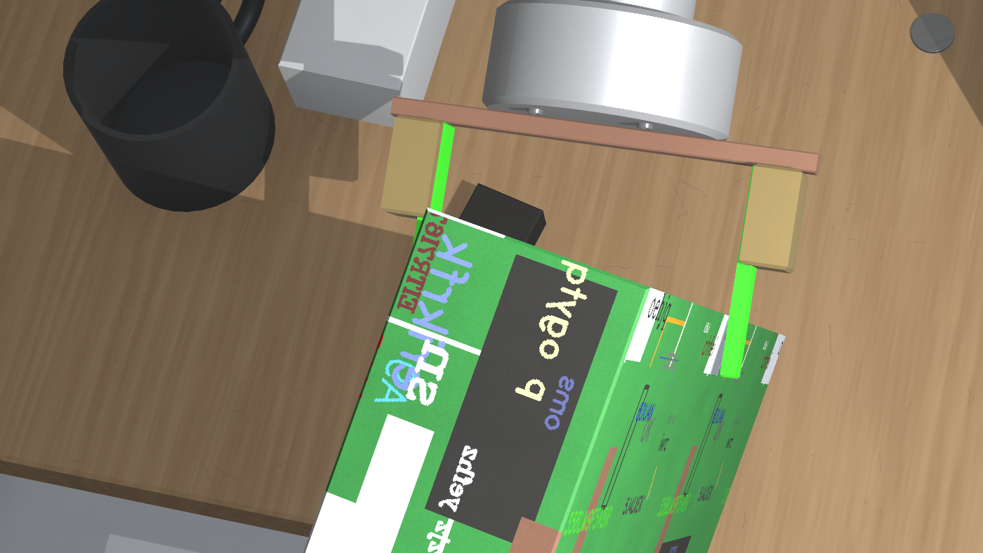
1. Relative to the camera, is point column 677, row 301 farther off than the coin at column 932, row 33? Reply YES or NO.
NO
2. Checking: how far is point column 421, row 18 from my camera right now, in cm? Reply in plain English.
Relative to the camera, point column 421, row 18 sits at a depth of 104.7 cm.
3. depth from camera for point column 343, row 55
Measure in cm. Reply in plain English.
Point column 343, row 55 is at a depth of 104.4 cm.
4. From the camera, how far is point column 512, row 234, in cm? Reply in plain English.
The depth of point column 512, row 234 is 103.3 cm.
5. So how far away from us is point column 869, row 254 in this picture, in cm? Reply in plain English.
Point column 869, row 254 sits 102.8 cm from the camera.
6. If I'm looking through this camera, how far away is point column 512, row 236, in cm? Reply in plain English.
Along the camera's viewing axis, point column 512, row 236 is 103.3 cm out.
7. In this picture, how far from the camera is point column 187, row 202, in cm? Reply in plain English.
The depth of point column 187, row 202 is 106.4 cm.
